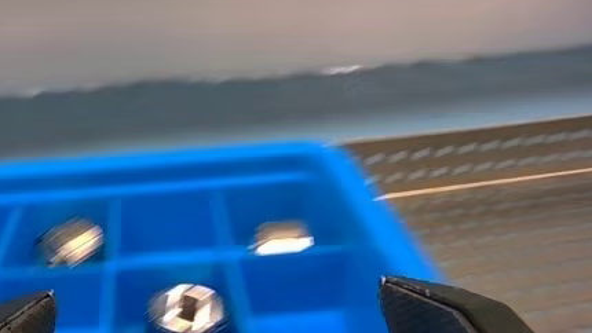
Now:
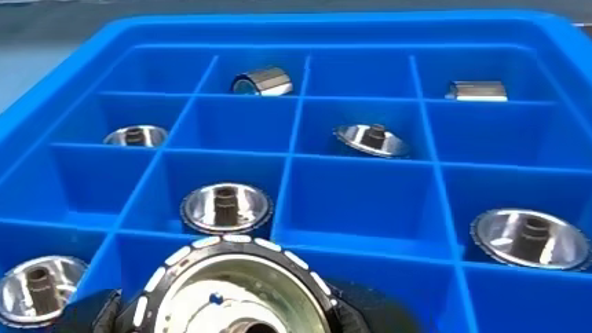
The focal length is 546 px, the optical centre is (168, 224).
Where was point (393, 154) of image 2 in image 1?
[212, 327]
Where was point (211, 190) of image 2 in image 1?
out of view
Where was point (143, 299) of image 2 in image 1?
out of view
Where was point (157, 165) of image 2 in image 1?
out of view
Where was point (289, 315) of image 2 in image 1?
out of view
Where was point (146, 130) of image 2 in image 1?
out of view
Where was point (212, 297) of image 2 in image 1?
out of view
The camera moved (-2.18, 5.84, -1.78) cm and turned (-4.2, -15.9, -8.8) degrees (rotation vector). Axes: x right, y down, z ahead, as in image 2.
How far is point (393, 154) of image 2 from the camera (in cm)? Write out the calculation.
In image 1: (212, 327)
Lens distortion: small
Corrected for the turn = (212, 327) rotated by (4.2, 15.9, 8.8) degrees = (356, 309)
Shift in y = 309 - 154 = 155 px
Pixels from centre = 309 - 224 = 85 px
Depth = (focal length × move down - pixels from centre × move ahead) / shift = (546 × 5.84 - 85 × (-1.78)) / 155 = (3188.64 - (-151.3)) / 155 = 3339.94 / 155 = 21.5 cm
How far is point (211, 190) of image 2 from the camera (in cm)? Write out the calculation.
In image 1: out of view, so can't triangulate
Depth ≈ 20.2 cm
